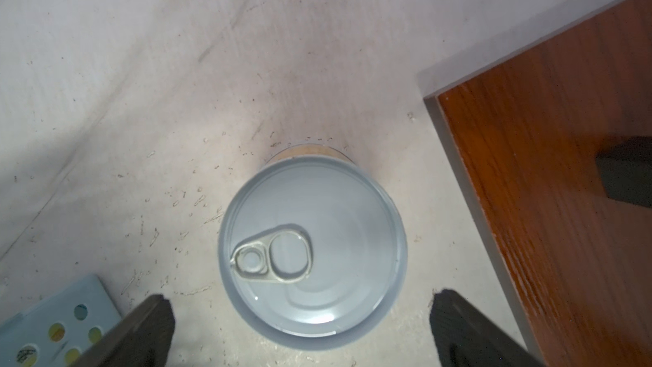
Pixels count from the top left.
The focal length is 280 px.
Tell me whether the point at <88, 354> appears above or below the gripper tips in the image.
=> below
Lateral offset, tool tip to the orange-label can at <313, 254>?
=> 0.5 cm right
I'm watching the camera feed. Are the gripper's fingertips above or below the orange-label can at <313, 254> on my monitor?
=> below
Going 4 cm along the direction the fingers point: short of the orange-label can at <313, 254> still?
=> no
